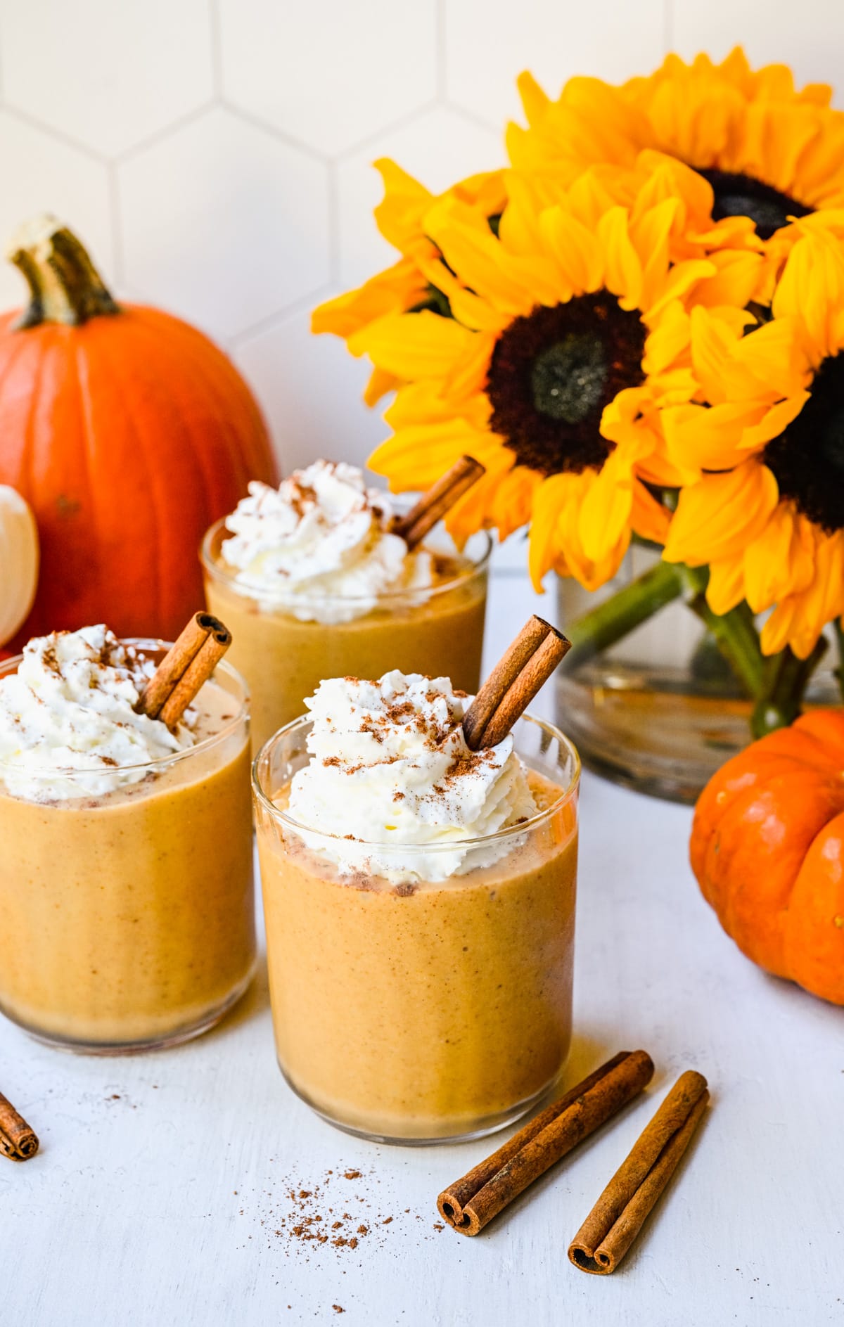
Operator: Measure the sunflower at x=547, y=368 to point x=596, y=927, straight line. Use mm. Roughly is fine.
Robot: 166 mm
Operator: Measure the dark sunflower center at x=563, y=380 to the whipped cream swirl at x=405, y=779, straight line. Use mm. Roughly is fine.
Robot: 142 mm
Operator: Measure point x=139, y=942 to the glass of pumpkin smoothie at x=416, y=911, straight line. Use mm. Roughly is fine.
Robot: 92 mm
